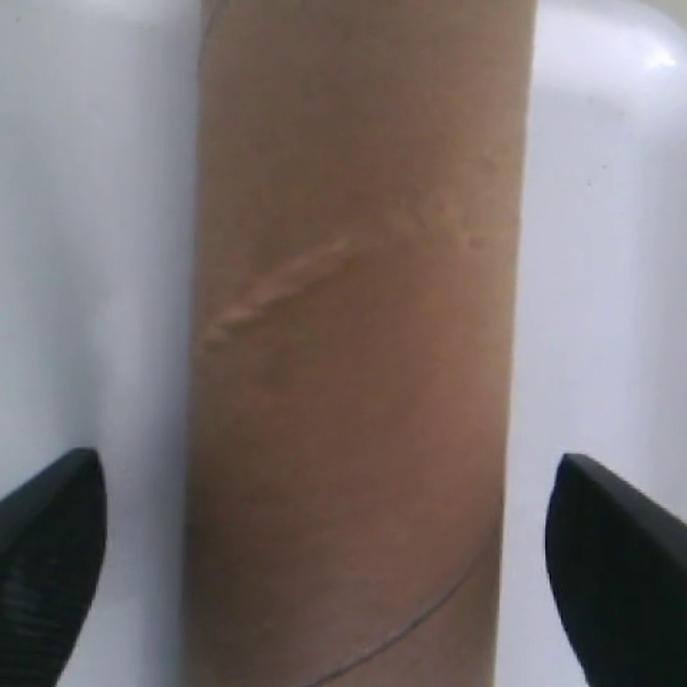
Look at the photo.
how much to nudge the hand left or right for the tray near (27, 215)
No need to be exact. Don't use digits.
two inches left
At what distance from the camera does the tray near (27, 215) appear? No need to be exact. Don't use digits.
five inches
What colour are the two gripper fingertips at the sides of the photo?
Black
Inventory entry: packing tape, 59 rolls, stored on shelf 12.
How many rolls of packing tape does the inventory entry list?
The entry lists 59 rolls of packing tape.
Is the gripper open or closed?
The gripper is open, with a wide gap between its fingers.
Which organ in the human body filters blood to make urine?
The kidney
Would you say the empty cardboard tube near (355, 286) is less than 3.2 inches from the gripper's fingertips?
yes
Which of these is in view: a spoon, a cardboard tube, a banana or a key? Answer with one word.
Tube
